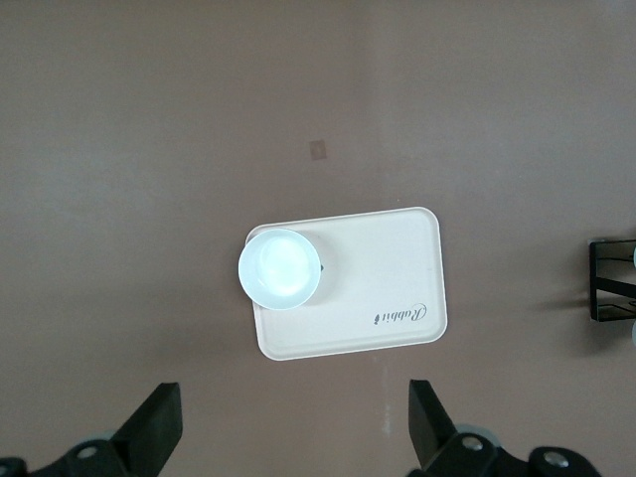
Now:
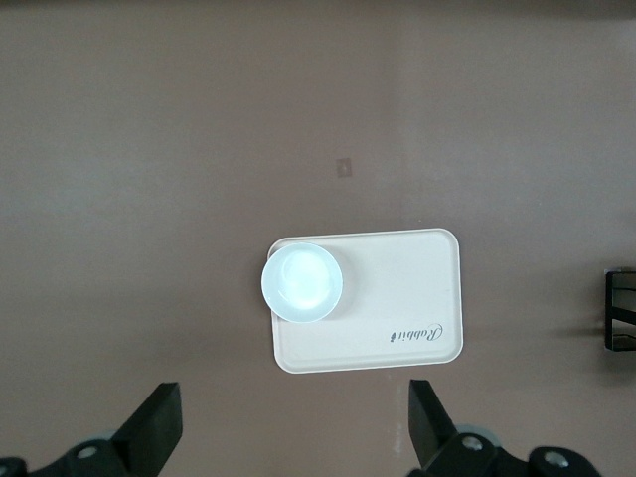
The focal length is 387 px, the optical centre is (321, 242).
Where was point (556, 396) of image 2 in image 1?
[542, 369]
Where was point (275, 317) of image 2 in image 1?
[256, 305]
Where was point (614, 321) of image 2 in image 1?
[599, 291]
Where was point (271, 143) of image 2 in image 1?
[242, 129]
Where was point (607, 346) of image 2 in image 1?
[593, 317]
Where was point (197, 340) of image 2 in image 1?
[180, 332]
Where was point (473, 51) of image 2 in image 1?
[445, 21]
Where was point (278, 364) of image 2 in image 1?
[263, 352]
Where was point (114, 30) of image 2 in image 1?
[72, 18]
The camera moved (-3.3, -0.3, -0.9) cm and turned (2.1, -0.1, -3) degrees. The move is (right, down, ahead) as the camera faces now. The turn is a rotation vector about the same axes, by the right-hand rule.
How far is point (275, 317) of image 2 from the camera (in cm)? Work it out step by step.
In image 1: (256, 305)
Lens distortion: small
Without the rotation = (256, 305) rotated by (-2.1, 0.1, 3) degrees = (253, 316)
Parallax in x = 253 - 275 = -22 px
Pixels from centre = 253 - 321 = -68 px
Depth = (focal length · move right - pixels from centre · move ahead) / parallax = (387 · (-3.3) - (-68) · (-0.9)) / (-22) = (-1277.1 - 61.2) / (-22) = -1338.3 / (-22) = 60.8 cm
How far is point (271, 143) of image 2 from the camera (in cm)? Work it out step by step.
In image 1: (242, 129)
Lens distortion: small
Without the rotation = (242, 129) rotated by (-2.1, 0.1, 3) degrees = (249, 140)
Parallax in x = 249 - 271 = -22 px
Pixels from centre = 249 - 321 = -72 px
Depth = (focal length · move right - pixels from centre · move ahead) / parallax = (387 · (-3.3) - (-72) · (-0.9)) / (-22) = (-1277.1 - 64.8) / (-22) = -1341.9 / (-22) = 61.0 cm
